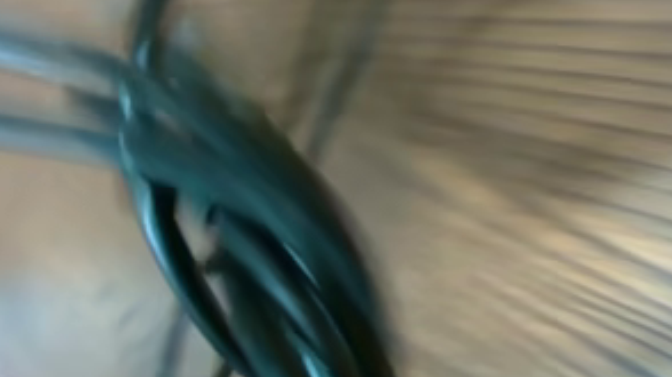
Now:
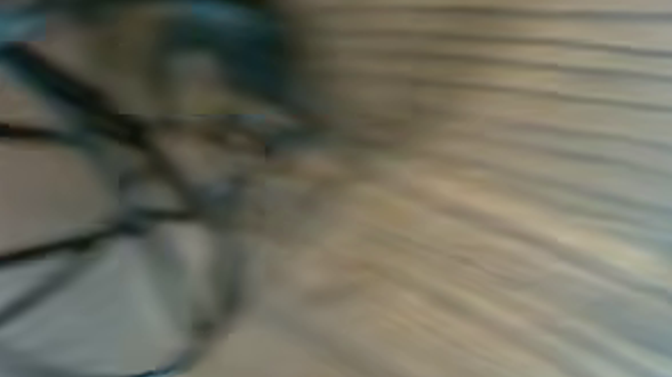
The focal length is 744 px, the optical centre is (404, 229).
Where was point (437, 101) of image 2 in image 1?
[621, 152]
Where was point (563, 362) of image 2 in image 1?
out of view
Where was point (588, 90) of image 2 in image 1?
out of view
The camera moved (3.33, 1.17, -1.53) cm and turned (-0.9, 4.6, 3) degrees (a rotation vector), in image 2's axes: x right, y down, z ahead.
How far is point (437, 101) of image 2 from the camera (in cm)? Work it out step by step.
Same point in image 1: (621, 152)
Lens distortion: small
Without the rotation = (621, 152) rotated by (0.9, -4.6, -3) degrees = (553, 132)
Parallax in x = 553 - 437 = 116 px
Pixels from centre = 553 - 404 = 149 px
Depth = (focal length * move right - pixels from centre * move ahead) / parallax = (744 * 3.33 - 149 * (-1.53)) / 116 = (2477.52 - (-227.97)) / 116 = 2705.49 / 116 = 23.3 cm
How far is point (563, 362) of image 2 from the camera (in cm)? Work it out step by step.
Same point in image 1: out of view, so can't triangulate
Estimated depth: about 21.7 cm
